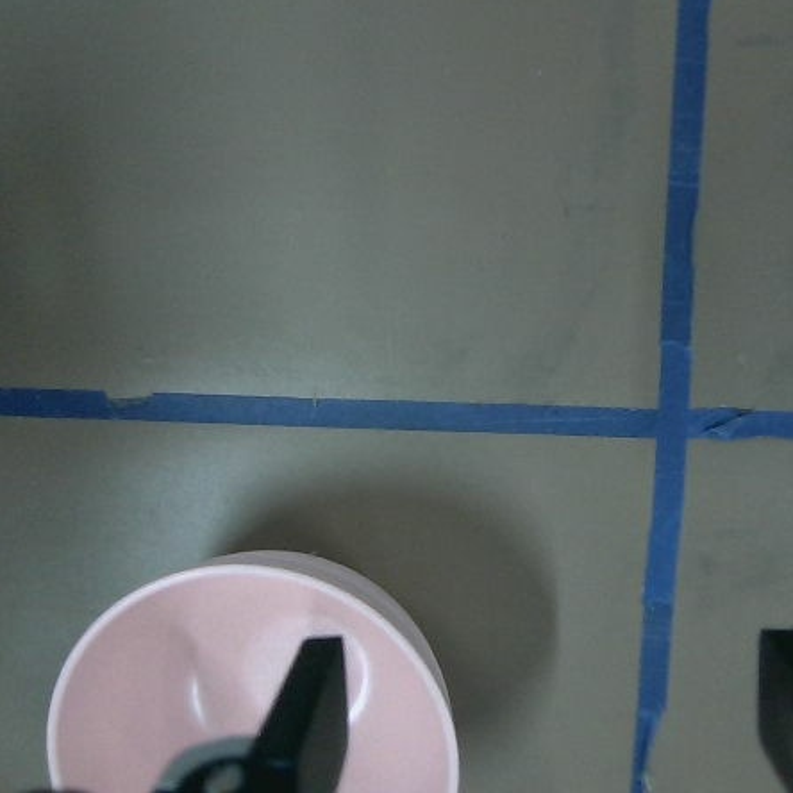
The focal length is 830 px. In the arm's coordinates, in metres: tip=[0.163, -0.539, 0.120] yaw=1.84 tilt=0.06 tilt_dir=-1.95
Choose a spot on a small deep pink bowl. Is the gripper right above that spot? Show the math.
Small deep pink bowl: at (181, 668)
Where the gripper would land: (542, 515)
Offset right in the picture ≈ -0.124 m
Offset up in the picture ≈ -0.050 m
Picture right, in the arm's axes = (cos(yaw), sin(yaw)) = (cos(1.84), sin(1.84)) = (-0.266, 0.964)
Picture up, in the arm's axes = (-sin(yaw), cos(yaw)) = (-0.964, -0.266)
Move = offset right × picture right + offset up × picture up = -0.124 × (-0.266, 0.964) + (-0.050) × (-0.964, -0.266) = (0.081, -0.106) m
Target = tip + move = (0.163, -0.539) + (0.081, -0.106) = (0.244, -0.645) m
Length of the move = √(0.081² + (-0.106)²) = 0.133 m
Lined up (within 0.02 m)? 0.133 ≥ 0.02, so no
